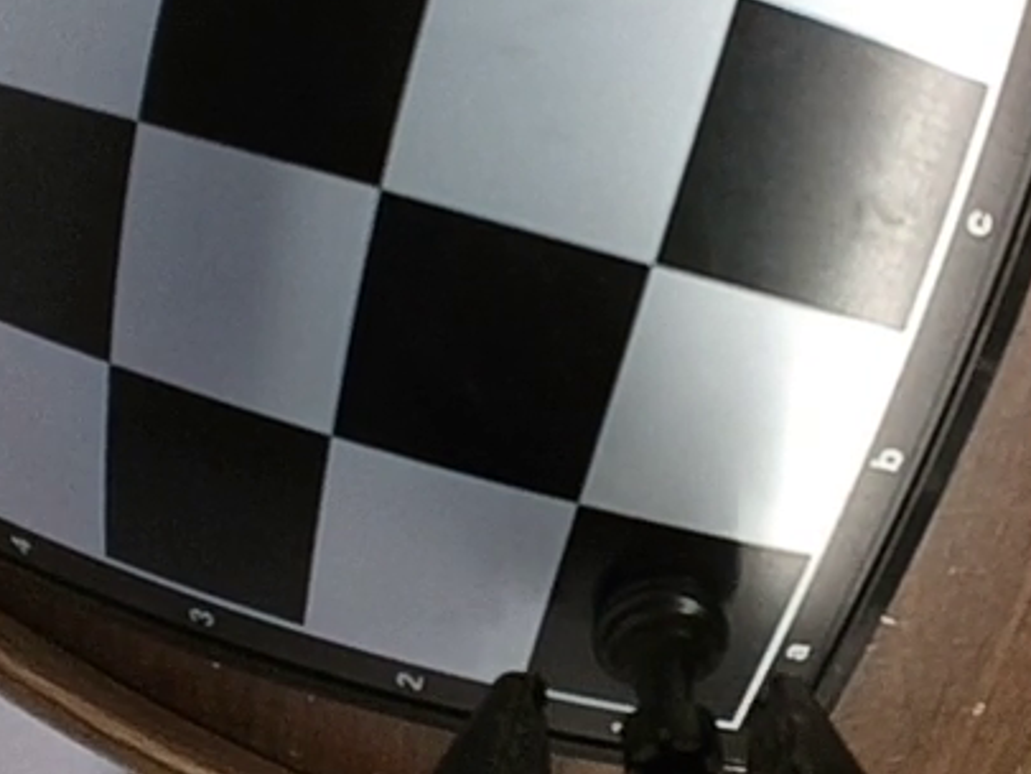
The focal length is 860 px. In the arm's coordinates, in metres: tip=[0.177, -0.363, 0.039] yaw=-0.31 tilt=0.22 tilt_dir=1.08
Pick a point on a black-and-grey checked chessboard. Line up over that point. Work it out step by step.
Black-and-grey checked chessboard: at (403, 80)
Where the gripper would land: (648, 714)
Offset right in the picture ≈ -0.026 m
Offset up in the picture ≈ 0.072 m
Picture right, in the arm's axes = (cos(yaw), sin(yaw)) = (cos(-0.31), sin(-0.31)) = (0.952, -0.305)
Picture up, in the arm's axes = (-sin(yaw), cos(yaw)) = (0.305, 0.952)
Move = offset right × picture right + offset up × picture up = -0.026 × (0.952, -0.305) + 0.072 × (0.305, 0.952) = (-0.003, 0.076) m
Target = tip + move = (0.177, -0.363) + (-0.003, 0.076) = (0.174, -0.287) m
Distance to move = √((-0.003)² + 0.076²) = 0.076 m
Lined up before moving (within 0.02 m)? 0.076 ≥ 0.02, so no
